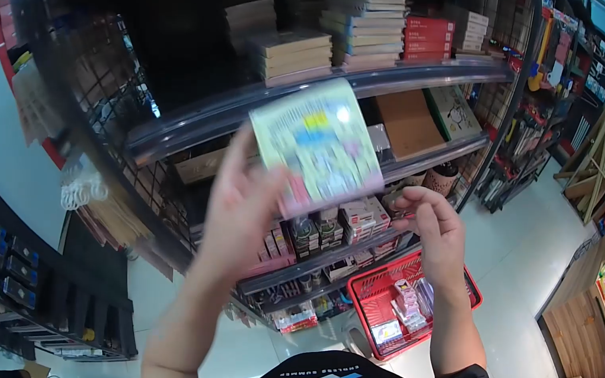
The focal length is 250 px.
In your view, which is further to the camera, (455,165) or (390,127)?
(455,165)

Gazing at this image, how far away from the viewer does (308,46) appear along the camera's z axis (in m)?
0.302

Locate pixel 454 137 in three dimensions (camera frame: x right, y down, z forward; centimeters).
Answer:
(42.6, -14.7, 58.1)

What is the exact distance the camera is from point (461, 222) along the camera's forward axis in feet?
0.823

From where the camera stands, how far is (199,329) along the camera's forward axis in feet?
0.807

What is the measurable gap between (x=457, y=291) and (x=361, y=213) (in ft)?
1.389

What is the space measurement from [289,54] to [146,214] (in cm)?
32.8

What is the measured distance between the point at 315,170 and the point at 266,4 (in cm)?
39.5

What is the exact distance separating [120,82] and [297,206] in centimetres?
38.3

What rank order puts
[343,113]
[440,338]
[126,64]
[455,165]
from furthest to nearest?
[455,165], [126,64], [440,338], [343,113]

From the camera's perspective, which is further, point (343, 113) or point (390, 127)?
point (390, 127)

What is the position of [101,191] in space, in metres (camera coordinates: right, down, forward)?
(-0.275, 0.001, 0.254)

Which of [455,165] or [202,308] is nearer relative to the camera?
[202,308]

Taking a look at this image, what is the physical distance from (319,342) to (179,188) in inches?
48.93

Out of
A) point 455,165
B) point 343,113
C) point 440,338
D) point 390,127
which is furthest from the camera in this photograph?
point 455,165

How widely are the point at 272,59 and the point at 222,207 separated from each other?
0.207 metres

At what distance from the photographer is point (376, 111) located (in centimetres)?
53.4

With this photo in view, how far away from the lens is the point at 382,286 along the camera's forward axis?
38.05 inches

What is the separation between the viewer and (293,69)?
317 mm

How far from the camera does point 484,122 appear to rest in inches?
23.93

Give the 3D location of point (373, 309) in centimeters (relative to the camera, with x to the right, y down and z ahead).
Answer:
(30.3, 50.8, 91.8)

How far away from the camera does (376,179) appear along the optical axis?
219 millimetres

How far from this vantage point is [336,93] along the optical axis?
0.709 ft
